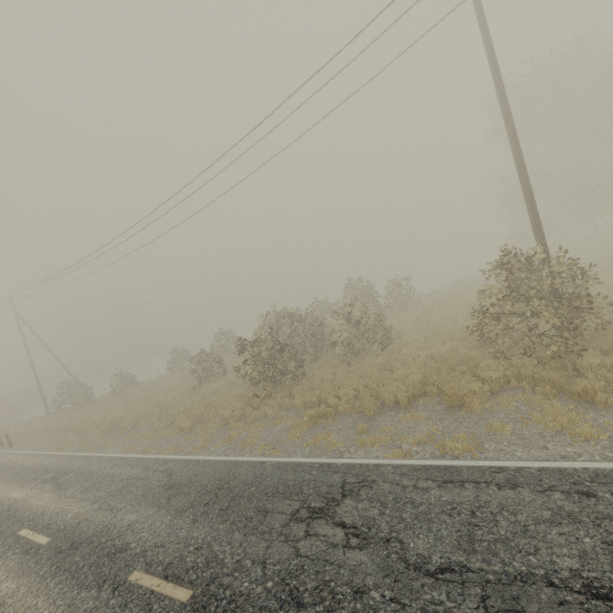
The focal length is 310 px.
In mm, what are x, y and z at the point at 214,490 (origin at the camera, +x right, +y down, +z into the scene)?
(-2387, 4761, 7914)

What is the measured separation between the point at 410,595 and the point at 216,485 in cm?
566

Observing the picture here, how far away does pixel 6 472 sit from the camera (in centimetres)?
1544

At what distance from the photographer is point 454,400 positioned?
27.7ft

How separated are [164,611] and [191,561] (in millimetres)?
854

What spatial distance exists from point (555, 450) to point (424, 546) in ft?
11.0

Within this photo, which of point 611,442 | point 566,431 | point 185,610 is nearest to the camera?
point 185,610

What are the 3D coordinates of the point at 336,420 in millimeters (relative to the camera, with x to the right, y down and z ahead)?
(979, 3714, 9945)

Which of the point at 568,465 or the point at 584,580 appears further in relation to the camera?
the point at 568,465

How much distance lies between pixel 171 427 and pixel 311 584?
1177cm

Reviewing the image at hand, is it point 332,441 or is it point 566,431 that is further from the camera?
point 332,441

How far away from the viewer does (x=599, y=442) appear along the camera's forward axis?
5.75 m

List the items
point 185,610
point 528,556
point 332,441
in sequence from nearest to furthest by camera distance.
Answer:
point 528,556
point 185,610
point 332,441

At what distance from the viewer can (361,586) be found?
4.33 m

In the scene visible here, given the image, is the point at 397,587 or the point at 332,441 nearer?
the point at 397,587

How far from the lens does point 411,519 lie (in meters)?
5.17

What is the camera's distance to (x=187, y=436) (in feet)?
42.4

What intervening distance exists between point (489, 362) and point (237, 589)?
8.89m

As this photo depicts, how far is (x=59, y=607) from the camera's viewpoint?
5746mm

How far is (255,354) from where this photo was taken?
13664 mm

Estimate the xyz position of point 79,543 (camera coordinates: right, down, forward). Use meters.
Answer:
(-5.54, 5.79, 7.49)
